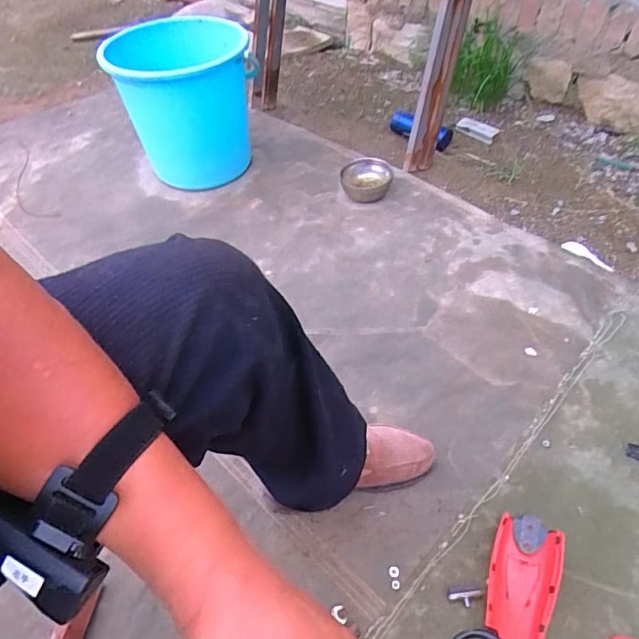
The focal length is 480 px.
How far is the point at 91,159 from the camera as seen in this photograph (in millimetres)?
1449

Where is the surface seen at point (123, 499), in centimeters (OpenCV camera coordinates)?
(-10.0, 9.2, 24.4)

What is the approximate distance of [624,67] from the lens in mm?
1126

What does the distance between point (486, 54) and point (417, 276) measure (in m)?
0.666

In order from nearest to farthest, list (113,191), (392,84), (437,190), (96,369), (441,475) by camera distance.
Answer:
(96,369)
(441,475)
(437,190)
(113,191)
(392,84)

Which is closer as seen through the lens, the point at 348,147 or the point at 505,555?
the point at 505,555

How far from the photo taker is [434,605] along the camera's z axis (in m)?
0.604

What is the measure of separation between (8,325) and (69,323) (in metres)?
0.033

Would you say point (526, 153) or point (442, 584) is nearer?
point (442, 584)

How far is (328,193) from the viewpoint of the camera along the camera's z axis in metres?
1.214

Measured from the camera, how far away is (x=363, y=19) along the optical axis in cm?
156.3

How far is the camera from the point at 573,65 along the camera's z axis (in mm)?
1171

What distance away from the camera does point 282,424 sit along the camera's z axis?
1.527 feet

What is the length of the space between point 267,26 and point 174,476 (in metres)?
2.257

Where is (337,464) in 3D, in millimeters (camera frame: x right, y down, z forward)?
(21, 170, 564)

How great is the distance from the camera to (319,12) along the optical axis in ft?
6.008

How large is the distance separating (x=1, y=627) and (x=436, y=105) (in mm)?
1180

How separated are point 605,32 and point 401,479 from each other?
1099 millimetres

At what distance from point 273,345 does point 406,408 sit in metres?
0.468

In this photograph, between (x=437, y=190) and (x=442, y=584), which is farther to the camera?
(x=437, y=190)

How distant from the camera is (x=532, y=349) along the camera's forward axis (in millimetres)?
844

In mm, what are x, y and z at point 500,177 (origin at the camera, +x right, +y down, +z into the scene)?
(434, -339, 1149)

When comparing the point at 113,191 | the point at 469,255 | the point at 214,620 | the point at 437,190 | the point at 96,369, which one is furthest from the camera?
the point at 113,191
